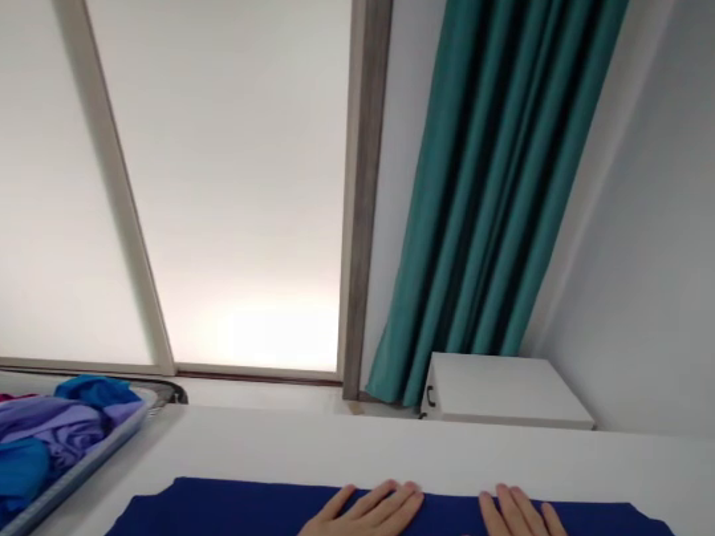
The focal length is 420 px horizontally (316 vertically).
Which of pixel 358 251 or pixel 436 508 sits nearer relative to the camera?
pixel 436 508

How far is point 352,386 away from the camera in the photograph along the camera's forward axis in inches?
67.09

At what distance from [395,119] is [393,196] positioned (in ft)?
0.862

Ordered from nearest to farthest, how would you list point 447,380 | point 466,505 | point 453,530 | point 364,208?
point 453,530
point 466,505
point 447,380
point 364,208

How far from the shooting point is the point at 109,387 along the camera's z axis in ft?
1.850

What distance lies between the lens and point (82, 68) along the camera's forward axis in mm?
1455

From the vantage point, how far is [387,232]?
4.519 feet

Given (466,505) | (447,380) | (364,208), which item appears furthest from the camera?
(364,208)

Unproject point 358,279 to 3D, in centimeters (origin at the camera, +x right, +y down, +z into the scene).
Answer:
(1.3, 6.4, 151.4)

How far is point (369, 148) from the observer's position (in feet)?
4.429

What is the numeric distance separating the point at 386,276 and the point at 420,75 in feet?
2.353

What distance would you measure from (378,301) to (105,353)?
147.4 cm

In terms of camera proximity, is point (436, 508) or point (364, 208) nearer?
point (436, 508)

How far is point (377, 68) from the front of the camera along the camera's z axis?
49.59 inches

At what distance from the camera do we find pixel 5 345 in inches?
83.47

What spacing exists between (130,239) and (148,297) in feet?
1.090

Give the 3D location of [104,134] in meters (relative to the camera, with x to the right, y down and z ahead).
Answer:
(-0.780, -0.532, 1.542)

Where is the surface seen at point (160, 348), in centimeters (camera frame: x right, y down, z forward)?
(-90.9, 51.3, 200.4)

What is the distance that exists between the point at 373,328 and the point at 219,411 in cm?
67.4

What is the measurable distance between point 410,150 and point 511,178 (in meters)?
0.300

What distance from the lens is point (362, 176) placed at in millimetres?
1387

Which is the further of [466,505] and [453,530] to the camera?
[466,505]

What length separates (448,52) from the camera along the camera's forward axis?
1119 mm
